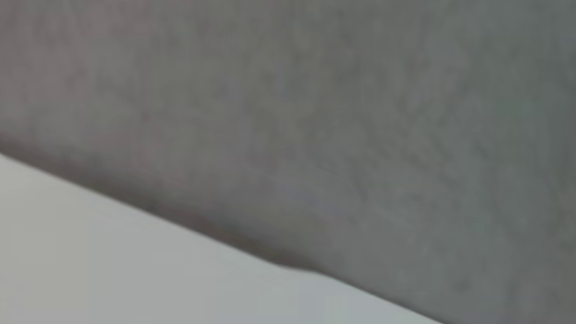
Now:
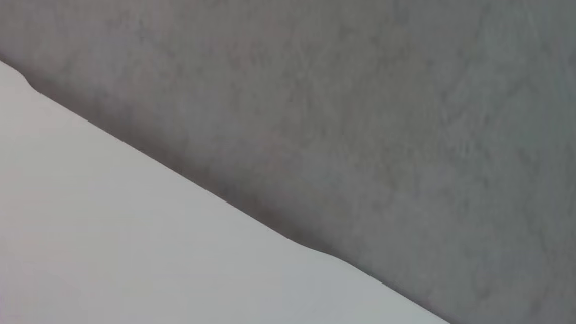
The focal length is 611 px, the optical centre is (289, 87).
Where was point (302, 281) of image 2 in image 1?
[288, 305]
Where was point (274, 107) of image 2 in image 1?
[240, 138]
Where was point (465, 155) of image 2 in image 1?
[426, 158]
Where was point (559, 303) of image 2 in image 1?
[535, 286]
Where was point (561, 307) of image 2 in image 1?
[537, 290]
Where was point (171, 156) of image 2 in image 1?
[145, 200]
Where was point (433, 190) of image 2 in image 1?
[402, 196]
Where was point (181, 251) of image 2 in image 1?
[165, 294]
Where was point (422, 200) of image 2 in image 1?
[393, 207]
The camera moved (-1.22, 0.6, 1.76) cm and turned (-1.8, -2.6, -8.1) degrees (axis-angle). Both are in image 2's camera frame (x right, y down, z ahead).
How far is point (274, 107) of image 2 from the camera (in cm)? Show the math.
Match in image 1: (240, 138)
Lens distortion: small
Without the rotation = (240, 138) rotated by (1.8, 2.6, 8.1) degrees = (262, 113)
Shift in x = 262 - 274 = -12 px
Pixels from centre = 262 - 289 = -27 px
Depth = (focal length * move right - pixels from centre * move ahead) / shift = (611 * (-1.22) - (-27) * 1.76) / (-12) = (-745.42 - (-47.52)) / (-12) = -697.9 / (-12) = 58.2 cm
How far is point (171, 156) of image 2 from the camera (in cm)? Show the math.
Match in image 1: (145, 200)
Lens distortion: small
Without the rotation = (145, 200) rotated by (1.8, 2.6, 8.1) degrees = (162, 160)
Shift in x = 162 - 171 = -9 px, too small to triangulate
Depth: about 62.9 cm
